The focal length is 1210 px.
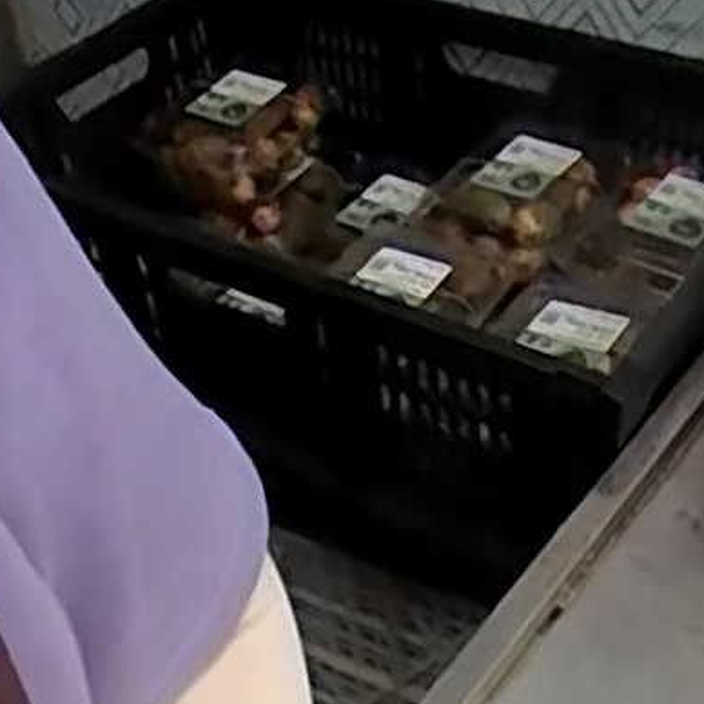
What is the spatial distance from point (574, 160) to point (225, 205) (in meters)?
0.32

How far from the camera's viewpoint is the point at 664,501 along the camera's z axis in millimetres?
691

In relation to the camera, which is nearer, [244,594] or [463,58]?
[244,594]

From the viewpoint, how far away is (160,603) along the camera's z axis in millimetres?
339

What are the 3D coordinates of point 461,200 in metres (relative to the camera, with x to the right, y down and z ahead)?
(0.089, -0.123, 0.982)

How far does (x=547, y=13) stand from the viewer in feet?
3.40

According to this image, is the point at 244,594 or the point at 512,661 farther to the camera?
the point at 512,661

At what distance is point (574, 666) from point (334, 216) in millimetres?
609

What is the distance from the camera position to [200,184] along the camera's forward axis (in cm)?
109.6

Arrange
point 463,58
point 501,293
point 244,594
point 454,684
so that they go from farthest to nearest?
point 463,58 → point 501,293 → point 454,684 → point 244,594

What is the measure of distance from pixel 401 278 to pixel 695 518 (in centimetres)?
29.7

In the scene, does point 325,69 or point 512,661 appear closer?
point 512,661

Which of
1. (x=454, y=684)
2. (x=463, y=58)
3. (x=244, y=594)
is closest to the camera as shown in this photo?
(x=244, y=594)

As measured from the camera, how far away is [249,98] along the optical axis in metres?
1.10

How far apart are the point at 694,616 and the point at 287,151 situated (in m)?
0.63

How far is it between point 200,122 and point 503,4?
0.946 ft

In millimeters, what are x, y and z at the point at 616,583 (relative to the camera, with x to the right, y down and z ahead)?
(142, 125, 644)

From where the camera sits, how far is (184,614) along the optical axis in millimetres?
350

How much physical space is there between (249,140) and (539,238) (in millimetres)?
295

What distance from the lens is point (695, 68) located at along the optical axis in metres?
0.96

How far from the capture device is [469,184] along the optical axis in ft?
3.23

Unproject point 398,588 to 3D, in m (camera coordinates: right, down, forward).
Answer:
(0.039, 0.198, 1.001)

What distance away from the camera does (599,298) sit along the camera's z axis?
87.7 cm
